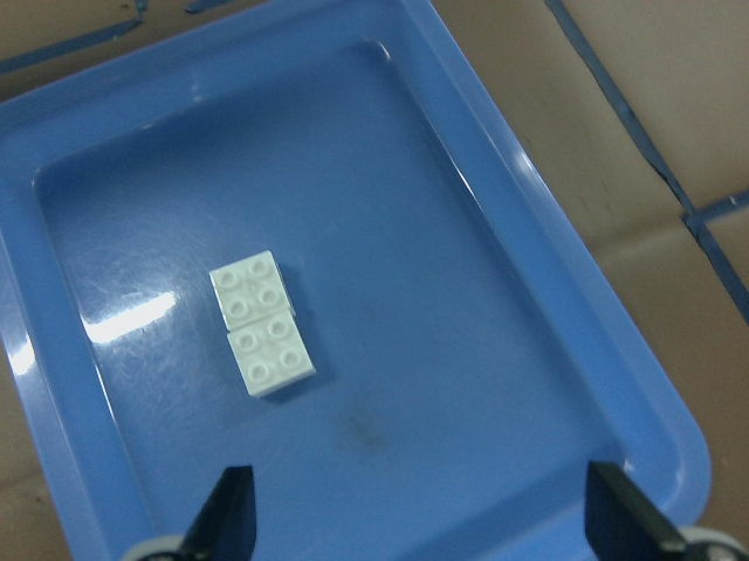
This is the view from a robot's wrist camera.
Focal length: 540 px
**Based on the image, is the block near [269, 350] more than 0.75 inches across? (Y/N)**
Y

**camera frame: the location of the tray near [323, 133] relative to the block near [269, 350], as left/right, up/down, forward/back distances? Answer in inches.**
Right: 0.8 inches, up: 4.6 inches, forward: 2.1 inches

